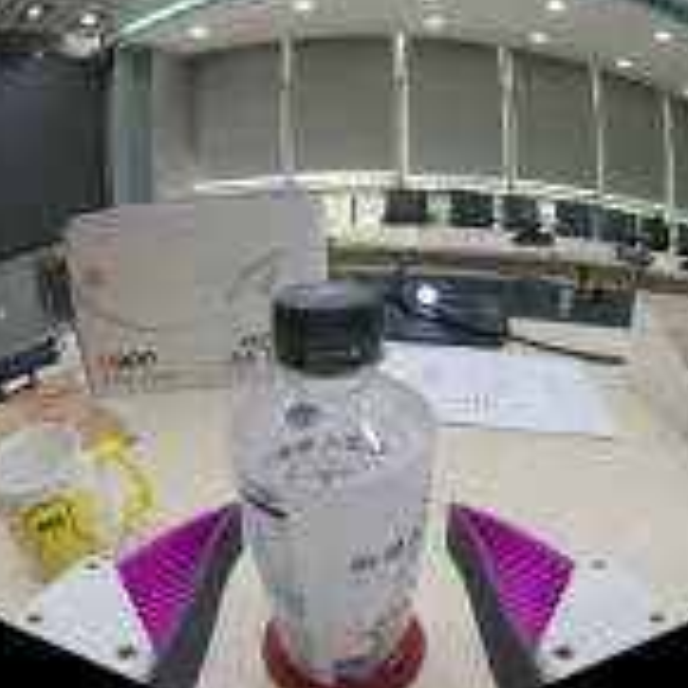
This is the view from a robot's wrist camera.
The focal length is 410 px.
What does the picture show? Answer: A gripper with purple ridged fingers is around a bottle on a pale table in a meeting room, with a mug, a white box and papers nearby.
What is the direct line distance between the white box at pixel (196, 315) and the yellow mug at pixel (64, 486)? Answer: Approximately 28.0 cm.
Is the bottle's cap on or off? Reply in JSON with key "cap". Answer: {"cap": "on"}
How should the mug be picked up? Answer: By its handle, keeping it level
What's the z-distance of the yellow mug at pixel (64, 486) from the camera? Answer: Approximately 19.5 cm.
